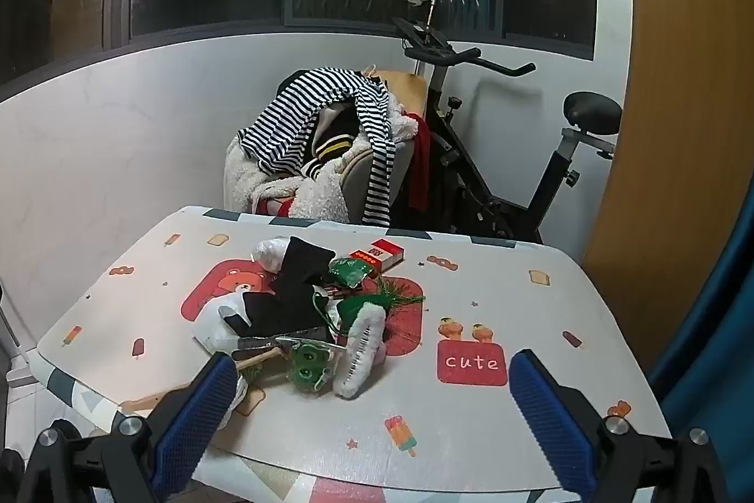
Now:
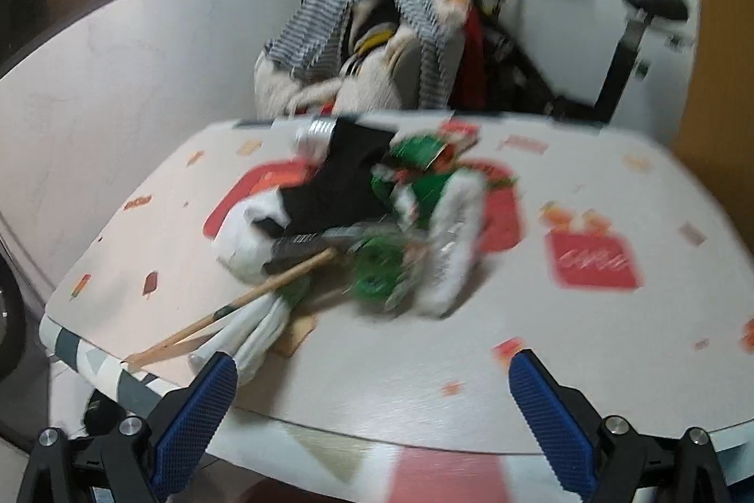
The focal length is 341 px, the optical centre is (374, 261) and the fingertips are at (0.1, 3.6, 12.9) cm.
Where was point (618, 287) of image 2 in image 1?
[486, 384]
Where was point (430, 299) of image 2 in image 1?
[342, 387]
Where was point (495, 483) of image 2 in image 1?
out of view
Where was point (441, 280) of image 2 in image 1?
[351, 374]
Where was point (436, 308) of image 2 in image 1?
[346, 392]
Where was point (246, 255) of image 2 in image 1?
[218, 342]
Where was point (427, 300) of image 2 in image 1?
[340, 387]
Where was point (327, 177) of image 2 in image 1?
[280, 286]
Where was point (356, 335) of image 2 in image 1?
[292, 405]
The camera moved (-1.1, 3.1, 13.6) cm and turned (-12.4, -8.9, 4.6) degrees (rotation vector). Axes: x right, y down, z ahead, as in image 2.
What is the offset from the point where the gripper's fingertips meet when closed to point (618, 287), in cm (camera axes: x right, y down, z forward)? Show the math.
Same point in image 1: (486, 384)
Lens distortion: too large to triangulate
Depth by eye ≈ 25.3 cm
Right of the camera ≈ 22.4 cm
Down from the camera ≈ 2.4 cm
From the fingertips = (right, down, depth) - fingertips = (22.4, 2.4, 25.3) - (0.1, 3.6, 12.9) = (22.3, -1.2, 12.4) cm
Would the fingertips close on that exact spot? no
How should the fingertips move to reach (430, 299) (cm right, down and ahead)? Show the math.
Same point in image 1: (342, 387)
Lens distortion: too large to triangulate
Depth by eye ≈ 26.2 cm
Right of the camera = (x - centre x) · depth / focal length = (430 - 374) · 26.2 / 341 = 4.3 cm
Down from the camera = (y - centre y) · depth / focal length = (299 - 261) · 26.2 / 341 = 2.9 cm
From the fingertips = (right, down, depth) - fingertips = (4.3, 2.9, 26.2) - (0.1, 3.6, 12.9) = (4.2, -0.7, 13.3) cm
Would the fingertips close on that exact spot? no
